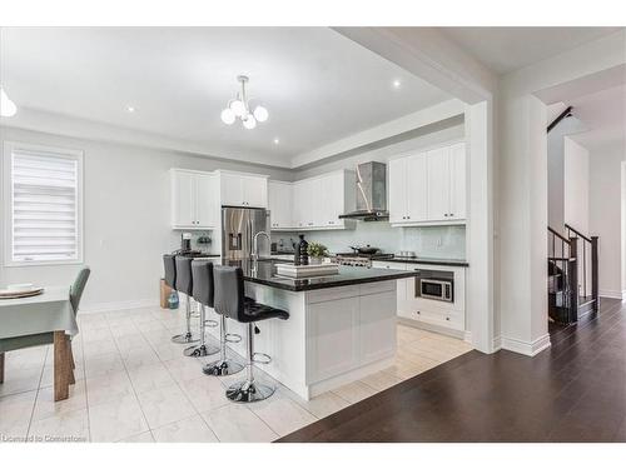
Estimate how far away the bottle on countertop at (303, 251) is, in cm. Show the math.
Edge pixels: (303, 234), (302, 264)
Physical size ≈ 25.4 cm
Apparent size = √((303 − 302)² + (264 − 234)²) = 30 px
Focal length ≈ 320 px
Distance = focal length × physical size ÷ apparent size = 320 × 25.4 ÷ 30 = 270.9 cm
